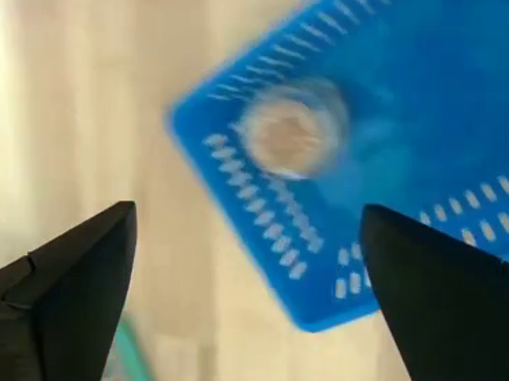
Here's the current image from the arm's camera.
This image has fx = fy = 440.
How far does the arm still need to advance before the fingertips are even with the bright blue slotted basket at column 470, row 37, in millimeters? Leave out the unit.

97

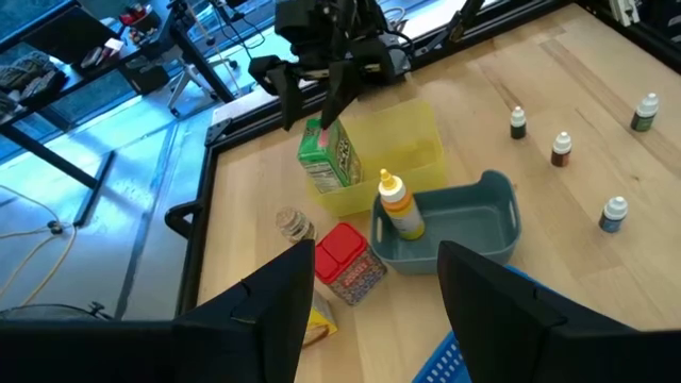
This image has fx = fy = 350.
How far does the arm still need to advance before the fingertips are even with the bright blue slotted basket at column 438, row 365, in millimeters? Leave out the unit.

137

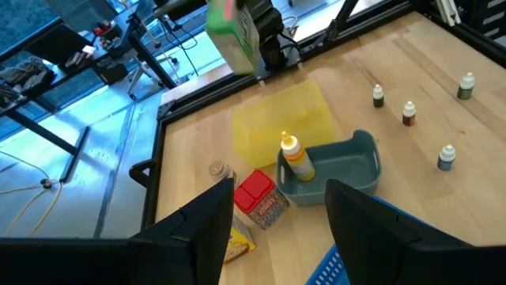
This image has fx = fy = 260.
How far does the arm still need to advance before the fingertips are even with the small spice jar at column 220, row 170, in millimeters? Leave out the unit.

338

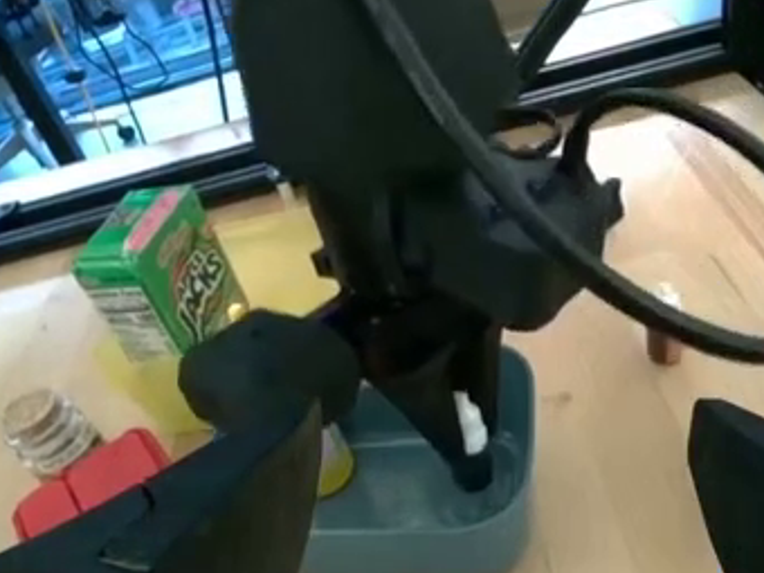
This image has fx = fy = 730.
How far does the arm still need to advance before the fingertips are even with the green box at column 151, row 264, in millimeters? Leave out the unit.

267

